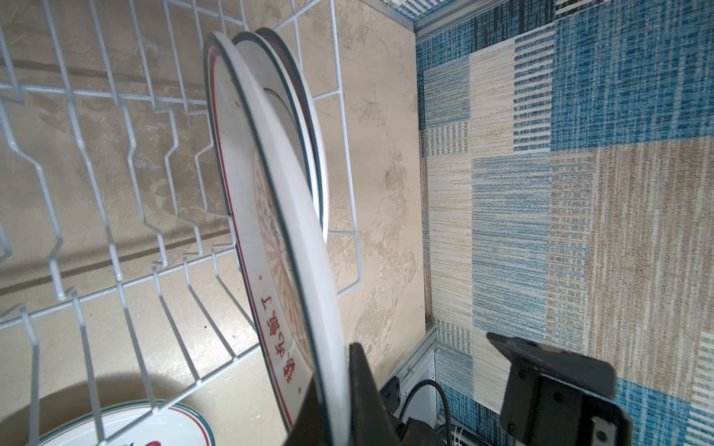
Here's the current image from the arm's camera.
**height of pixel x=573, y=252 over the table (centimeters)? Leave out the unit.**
28.7

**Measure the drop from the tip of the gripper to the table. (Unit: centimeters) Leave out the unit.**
24.0

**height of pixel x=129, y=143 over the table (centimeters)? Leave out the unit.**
0.0

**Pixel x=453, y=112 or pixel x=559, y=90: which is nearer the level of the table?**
pixel x=453, y=112

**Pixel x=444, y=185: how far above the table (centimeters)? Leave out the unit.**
3.8

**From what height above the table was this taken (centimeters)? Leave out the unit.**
30.4

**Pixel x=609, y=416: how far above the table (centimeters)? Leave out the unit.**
32.1

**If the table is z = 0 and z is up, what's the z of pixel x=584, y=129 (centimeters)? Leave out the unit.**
29.2

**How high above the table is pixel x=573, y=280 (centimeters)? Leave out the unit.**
28.9

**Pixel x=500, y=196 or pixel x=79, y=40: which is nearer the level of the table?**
pixel x=79, y=40

